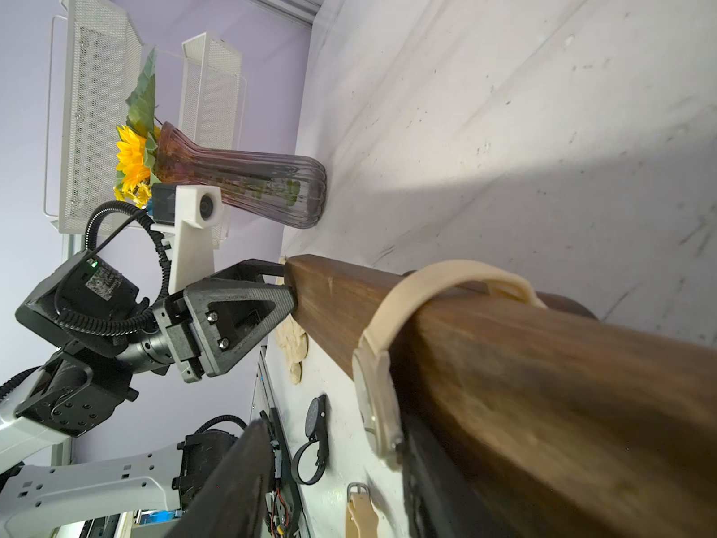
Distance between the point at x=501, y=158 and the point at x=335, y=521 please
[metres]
0.338 m
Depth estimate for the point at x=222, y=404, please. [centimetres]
74.1 cm
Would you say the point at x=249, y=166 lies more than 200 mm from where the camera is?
Yes
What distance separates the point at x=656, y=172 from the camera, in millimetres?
118 mm
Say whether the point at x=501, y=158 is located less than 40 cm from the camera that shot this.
Yes
